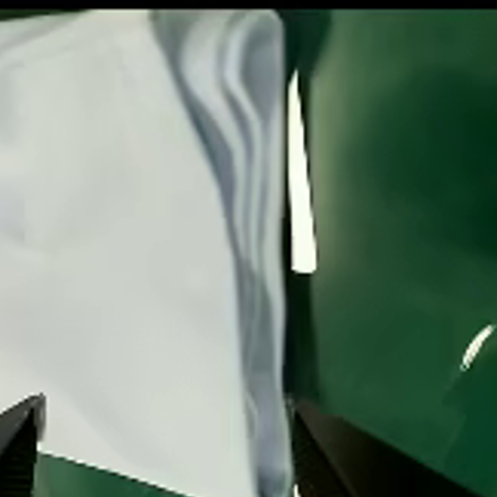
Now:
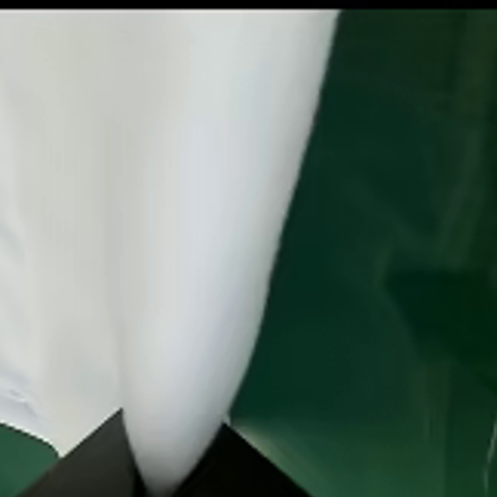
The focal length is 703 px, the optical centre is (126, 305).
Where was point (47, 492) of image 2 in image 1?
on the gripper
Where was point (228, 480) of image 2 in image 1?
on the gripper
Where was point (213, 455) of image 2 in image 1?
on the gripper
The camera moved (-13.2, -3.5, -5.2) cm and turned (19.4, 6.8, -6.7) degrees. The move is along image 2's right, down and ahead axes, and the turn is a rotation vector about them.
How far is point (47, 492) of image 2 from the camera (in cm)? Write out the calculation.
Match in image 1: it moves with the camera, so can't triangulate
Estimated depth ~ 11.6 cm
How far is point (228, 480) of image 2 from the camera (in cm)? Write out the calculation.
Match in image 1: it moves with the camera, so can't triangulate
Estimated depth ~ 11.9 cm
